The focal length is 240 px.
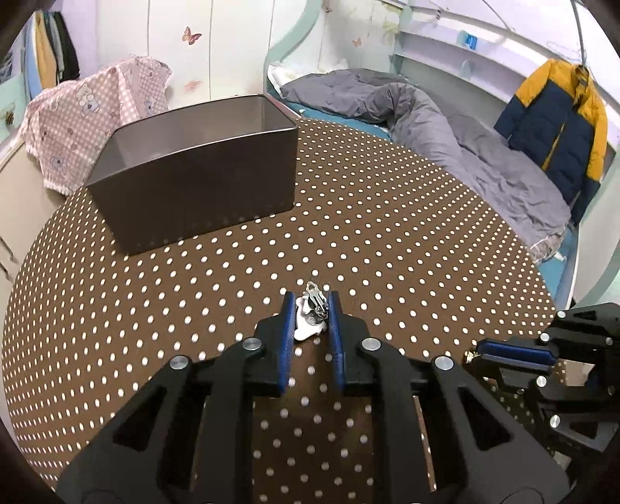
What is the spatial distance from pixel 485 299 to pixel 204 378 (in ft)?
0.622

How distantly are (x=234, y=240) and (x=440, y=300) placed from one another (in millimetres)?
149

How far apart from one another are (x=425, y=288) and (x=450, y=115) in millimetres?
1246

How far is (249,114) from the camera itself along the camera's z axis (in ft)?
0.641

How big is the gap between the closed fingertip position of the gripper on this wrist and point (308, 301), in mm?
3

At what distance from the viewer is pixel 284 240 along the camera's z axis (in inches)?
6.52

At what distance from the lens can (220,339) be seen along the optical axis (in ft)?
0.376

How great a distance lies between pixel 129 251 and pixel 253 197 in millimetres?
103

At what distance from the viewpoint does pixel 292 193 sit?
174mm

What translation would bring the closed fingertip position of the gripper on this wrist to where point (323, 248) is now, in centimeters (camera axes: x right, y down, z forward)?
(0.9, -2.9, 3.4)

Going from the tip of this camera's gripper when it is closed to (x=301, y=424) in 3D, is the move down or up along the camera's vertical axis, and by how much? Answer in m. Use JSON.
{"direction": "down", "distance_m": 0.054}

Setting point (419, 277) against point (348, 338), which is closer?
point (348, 338)

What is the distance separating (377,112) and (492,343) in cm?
115.2

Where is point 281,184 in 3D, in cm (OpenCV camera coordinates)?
(-2.1, -3.8, 16.3)

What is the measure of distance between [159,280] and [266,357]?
0.103 metres

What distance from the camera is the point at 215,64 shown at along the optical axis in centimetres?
112.2

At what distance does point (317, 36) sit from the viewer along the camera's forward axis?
1233 millimetres

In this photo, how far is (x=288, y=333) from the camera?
8.8 cm

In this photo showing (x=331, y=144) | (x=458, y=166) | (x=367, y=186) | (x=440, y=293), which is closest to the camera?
(x=440, y=293)

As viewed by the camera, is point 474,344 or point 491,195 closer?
point 474,344

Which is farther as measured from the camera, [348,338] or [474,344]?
[474,344]

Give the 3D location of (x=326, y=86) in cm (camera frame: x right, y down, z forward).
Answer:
(9.0, -87.5, 116.8)

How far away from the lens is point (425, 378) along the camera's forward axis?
0.063 m

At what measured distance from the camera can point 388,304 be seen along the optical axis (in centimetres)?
13.9

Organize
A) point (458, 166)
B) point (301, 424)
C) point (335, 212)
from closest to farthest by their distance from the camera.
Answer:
point (301, 424) → point (335, 212) → point (458, 166)

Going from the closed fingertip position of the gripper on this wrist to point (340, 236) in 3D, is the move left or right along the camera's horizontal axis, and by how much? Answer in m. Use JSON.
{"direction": "right", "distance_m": 0.022}

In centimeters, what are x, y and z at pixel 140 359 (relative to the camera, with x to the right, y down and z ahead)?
(-9.6, 6.7, 9.6)
